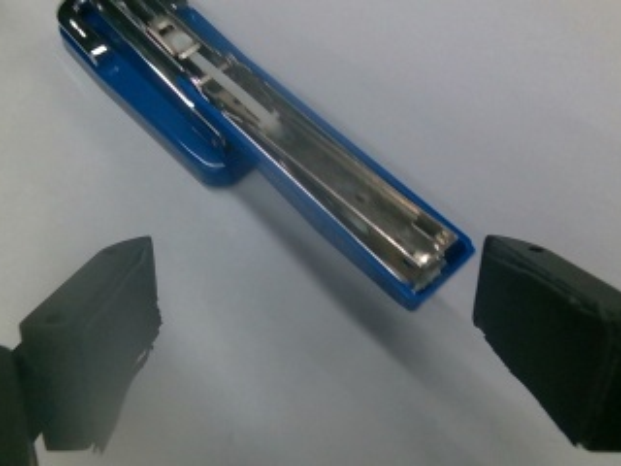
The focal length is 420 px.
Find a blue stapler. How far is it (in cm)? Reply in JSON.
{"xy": [235, 125], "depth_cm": 14.0}
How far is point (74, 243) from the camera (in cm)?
16.1
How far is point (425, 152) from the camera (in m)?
0.165
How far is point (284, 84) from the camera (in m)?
0.186
